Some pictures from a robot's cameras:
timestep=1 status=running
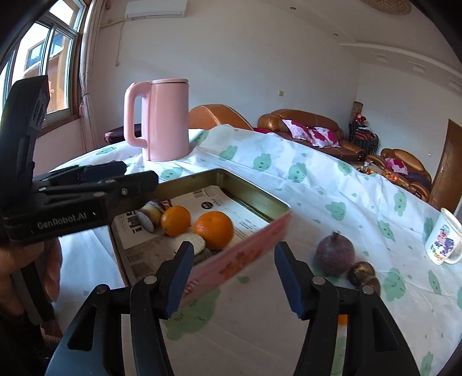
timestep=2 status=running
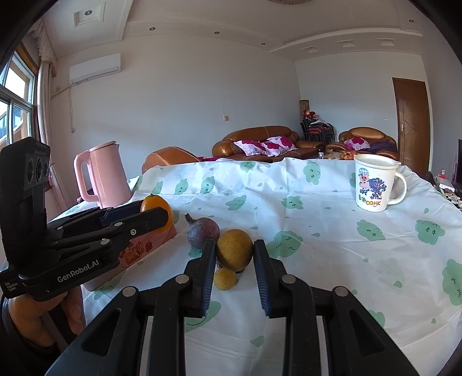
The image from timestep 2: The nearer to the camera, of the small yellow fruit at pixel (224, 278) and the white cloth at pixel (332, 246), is the small yellow fruit.
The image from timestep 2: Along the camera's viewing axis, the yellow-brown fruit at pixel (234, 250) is 0.110 metres out.
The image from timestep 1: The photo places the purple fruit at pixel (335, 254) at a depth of 0.163 metres.
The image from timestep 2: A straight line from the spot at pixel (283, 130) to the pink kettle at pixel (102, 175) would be 3.607 metres long.
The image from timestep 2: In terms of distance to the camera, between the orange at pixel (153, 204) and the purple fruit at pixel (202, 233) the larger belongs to the purple fruit.
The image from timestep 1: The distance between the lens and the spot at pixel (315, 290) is 0.067 metres.
